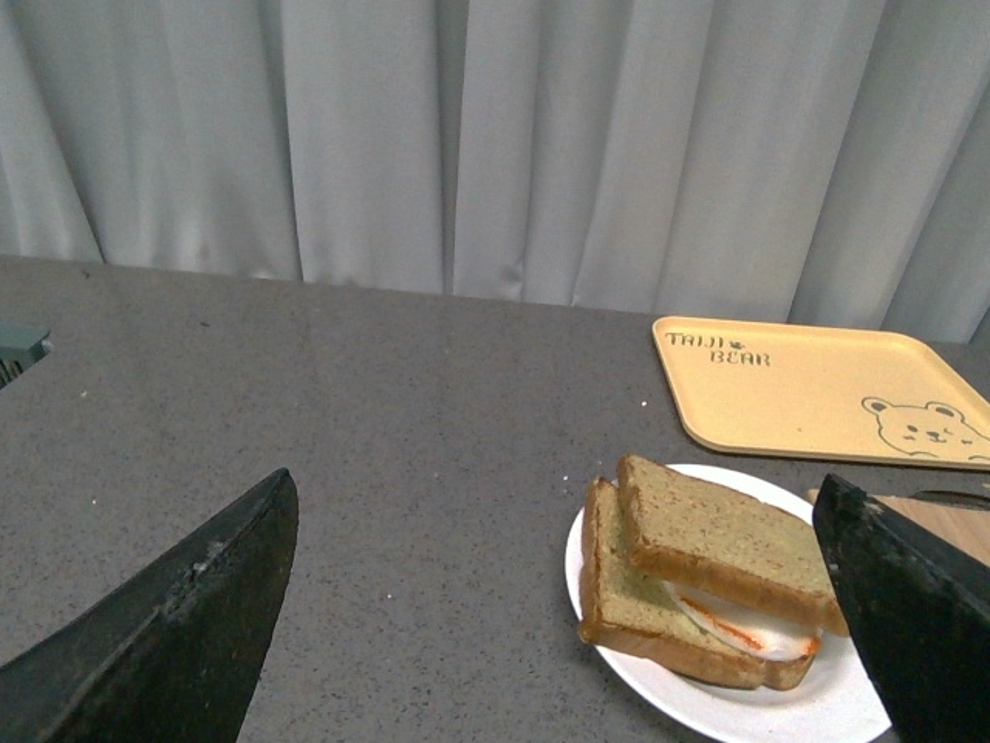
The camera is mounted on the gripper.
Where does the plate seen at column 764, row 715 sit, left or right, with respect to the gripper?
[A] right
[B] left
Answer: [A] right
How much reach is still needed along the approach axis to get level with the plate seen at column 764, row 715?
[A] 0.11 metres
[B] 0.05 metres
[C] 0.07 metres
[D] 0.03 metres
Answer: [A] 0.11 metres
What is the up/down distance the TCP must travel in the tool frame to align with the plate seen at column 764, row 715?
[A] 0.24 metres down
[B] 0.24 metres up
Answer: [A] 0.24 metres down
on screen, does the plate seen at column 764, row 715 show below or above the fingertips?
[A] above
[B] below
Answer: [B] below
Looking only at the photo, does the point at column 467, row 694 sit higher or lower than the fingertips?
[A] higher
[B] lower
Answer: [B] lower
